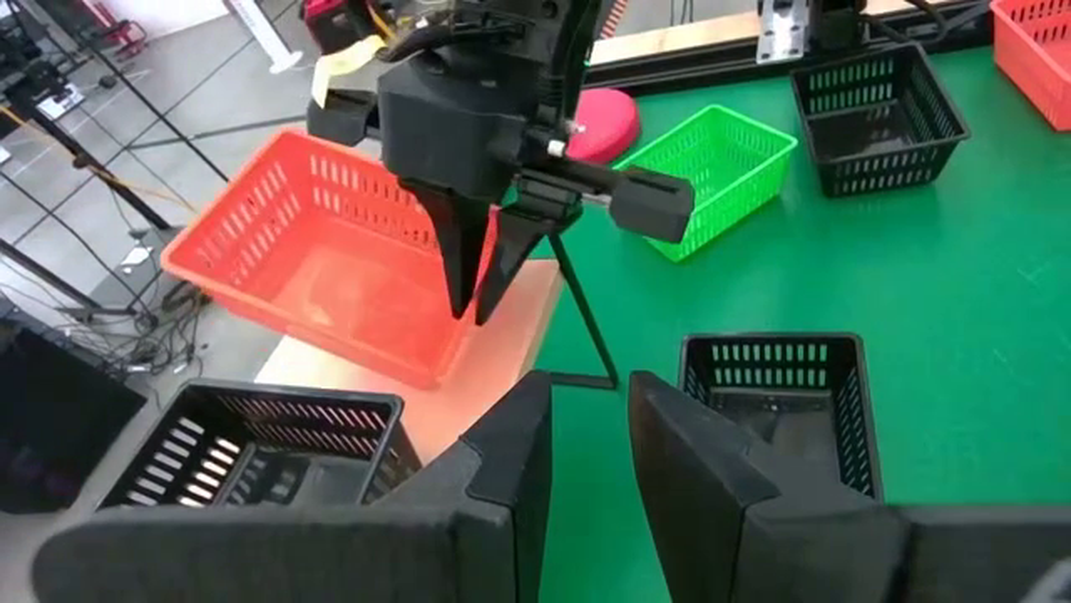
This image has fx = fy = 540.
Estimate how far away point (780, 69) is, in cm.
65.0
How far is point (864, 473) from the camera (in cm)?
30.7
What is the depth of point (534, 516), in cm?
7.8
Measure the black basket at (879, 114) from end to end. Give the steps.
Actual size ≈ 13.2 cm
Opposite edges: (806, 140), (952, 104)
Size in the image = √((952 − 806)² + (140 − 104)²) = 150 px
